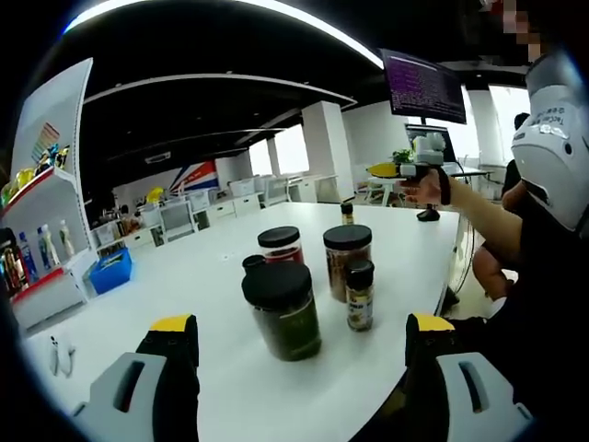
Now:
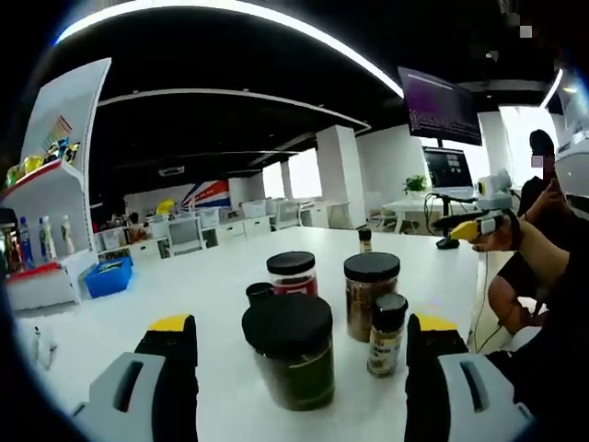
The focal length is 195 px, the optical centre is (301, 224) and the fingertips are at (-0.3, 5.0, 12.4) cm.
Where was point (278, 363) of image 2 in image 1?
[271, 315]
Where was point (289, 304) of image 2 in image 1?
[277, 270]
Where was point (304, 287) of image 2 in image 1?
[291, 257]
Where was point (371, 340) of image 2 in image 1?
[347, 298]
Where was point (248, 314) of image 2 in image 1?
[246, 280]
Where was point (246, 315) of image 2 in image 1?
[244, 281]
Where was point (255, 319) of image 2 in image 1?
[251, 283]
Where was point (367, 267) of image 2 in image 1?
[343, 237]
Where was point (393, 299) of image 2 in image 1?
[363, 263]
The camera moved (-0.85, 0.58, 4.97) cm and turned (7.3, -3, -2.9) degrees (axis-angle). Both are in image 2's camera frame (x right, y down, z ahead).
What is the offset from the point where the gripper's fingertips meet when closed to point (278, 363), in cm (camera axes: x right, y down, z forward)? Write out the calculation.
Match in image 1: (271, 315)
Lens distortion: too large to triangulate
Depth by eye ≈ 13.0 cm
Right of the camera ≈ -1.9 cm
Down from the camera ≈ 11.5 cm
From the fingertips = (right, down, depth) - fingertips = (-1.9, 11.5, 13.0) - (-0.3, 5.0, 12.4) = (-1.6, 6.5, 0.6) cm
Between the fingers? no
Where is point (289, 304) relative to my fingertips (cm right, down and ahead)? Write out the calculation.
Match in image 1: (277, 270)
Lens distortion: small
Without the rotation = (277, 270) rotated by (-7.3, 3, 2.9) degrees = (284, 296)
Parallax in y = 296 - 304 = -8 px, too small to triangulate
Depth by eye ≈ 18.2 cm
Right of the camera ≈ -1.2 cm
Down from the camera ≈ 8.0 cm
From the fingertips = (right, down, depth) - fingertips = (-1.2, 8.0, 18.2) - (-0.3, 5.0, 12.4) = (-0.9, 3.0, 5.8) cm
Between the fingers? no
